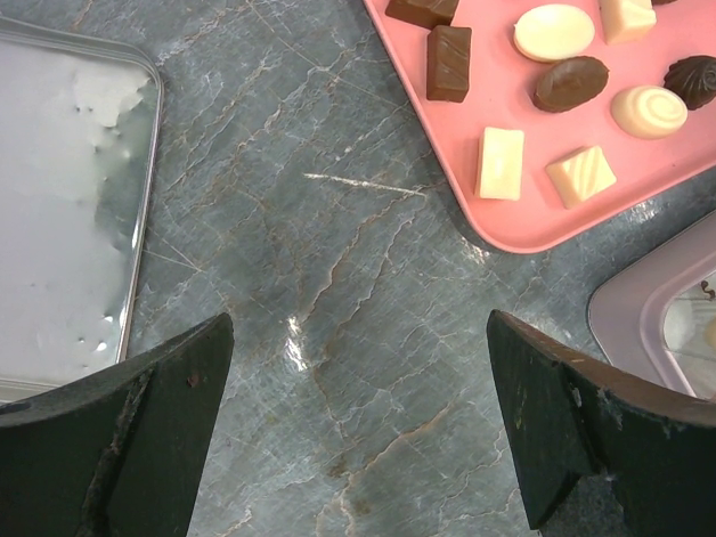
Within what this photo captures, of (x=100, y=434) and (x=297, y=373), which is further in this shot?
(x=297, y=373)

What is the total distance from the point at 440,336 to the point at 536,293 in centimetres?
5.9

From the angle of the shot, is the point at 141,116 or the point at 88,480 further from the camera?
the point at 141,116

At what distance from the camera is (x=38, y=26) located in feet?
0.75

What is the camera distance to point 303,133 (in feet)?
0.79

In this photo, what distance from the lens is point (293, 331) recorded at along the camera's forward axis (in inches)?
9.51

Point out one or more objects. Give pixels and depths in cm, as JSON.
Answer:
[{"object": "smooth pink tray", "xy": [512, 227], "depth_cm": 24.2}]

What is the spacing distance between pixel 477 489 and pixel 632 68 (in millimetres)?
251

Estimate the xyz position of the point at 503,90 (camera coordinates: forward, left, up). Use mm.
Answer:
(241, -79, 97)

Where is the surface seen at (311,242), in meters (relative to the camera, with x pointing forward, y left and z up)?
(0.241, 0.025, 0.014)

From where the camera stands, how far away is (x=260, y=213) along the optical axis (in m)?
0.24

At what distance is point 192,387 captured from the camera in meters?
0.12

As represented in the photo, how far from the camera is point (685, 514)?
0.06 m

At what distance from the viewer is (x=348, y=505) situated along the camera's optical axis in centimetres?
24.5

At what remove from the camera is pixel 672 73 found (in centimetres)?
24.2

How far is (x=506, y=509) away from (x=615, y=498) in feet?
0.67

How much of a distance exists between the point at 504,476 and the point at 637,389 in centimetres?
19.4

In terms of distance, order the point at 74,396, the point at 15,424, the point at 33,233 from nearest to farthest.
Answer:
the point at 15,424, the point at 74,396, the point at 33,233
